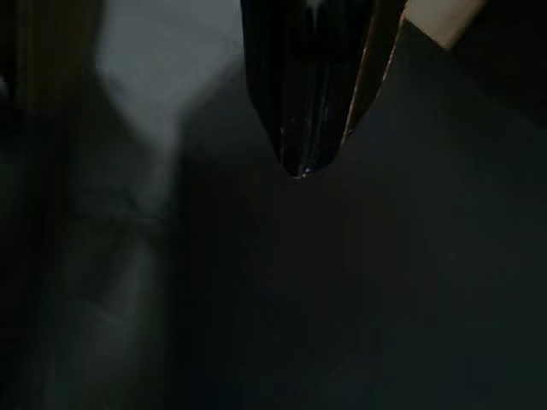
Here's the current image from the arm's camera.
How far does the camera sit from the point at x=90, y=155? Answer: 826 millimeters
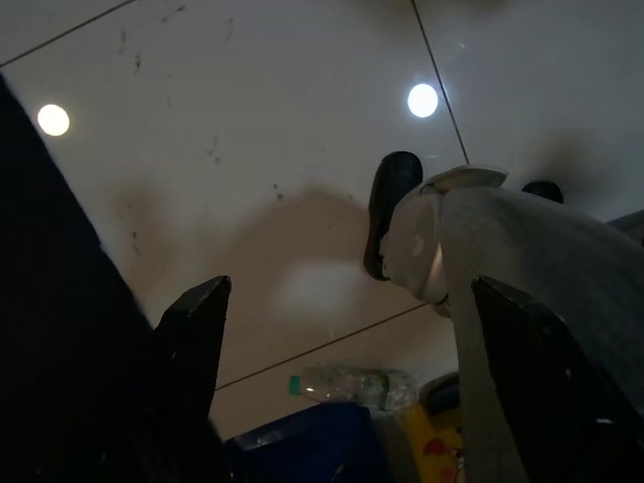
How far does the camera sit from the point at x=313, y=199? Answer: 569 millimeters
